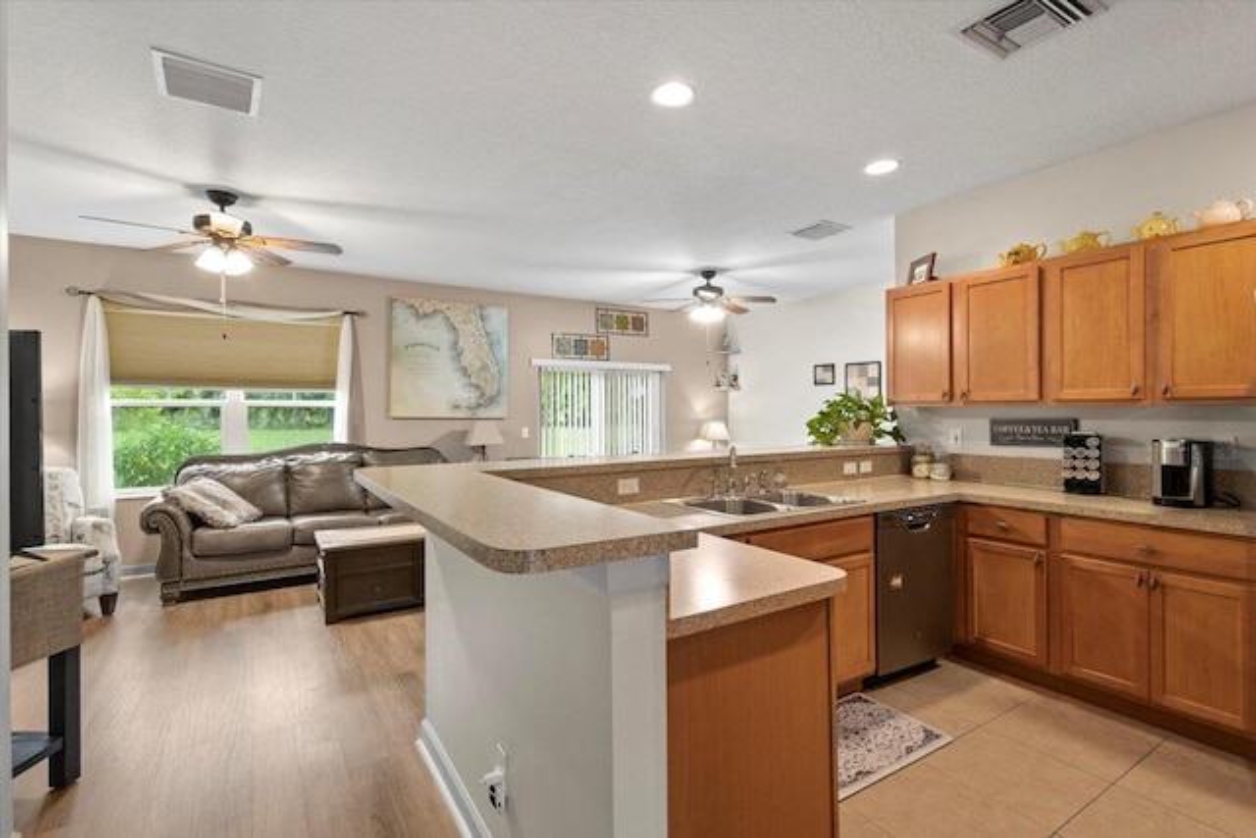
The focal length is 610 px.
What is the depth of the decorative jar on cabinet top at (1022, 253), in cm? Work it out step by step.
Endpoints: (998, 258), (1046, 249)
Real span ~ 26.1 cm
Span in pixels = sqrt((1046 - 998)**2 + (258 - 249)**2) = 49 px
Distance = focal length * real span / span in pixels = 610 * 26.1 / 49 = 324.9 cm
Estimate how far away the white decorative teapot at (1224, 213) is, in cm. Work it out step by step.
Endpoints: (1193, 216), (1255, 207)
Real span ~ 26.4 cm
Span in pixels = sqrt((1255 - 1193)**2 + (216 - 207)**2) = 63 px
Distance = focal length * real span / span in pixels = 610 * 26.4 / 63 = 255.6 cm
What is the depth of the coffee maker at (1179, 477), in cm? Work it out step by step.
Endpoints: (1182, 438), (1182, 507)
Real span ~ 30.3 cm
Span in pixels = 507 - 438 = 69 px
Distance = focal length * real span / span in pixels = 610 * 30.3 / 69 = 267.9 cm
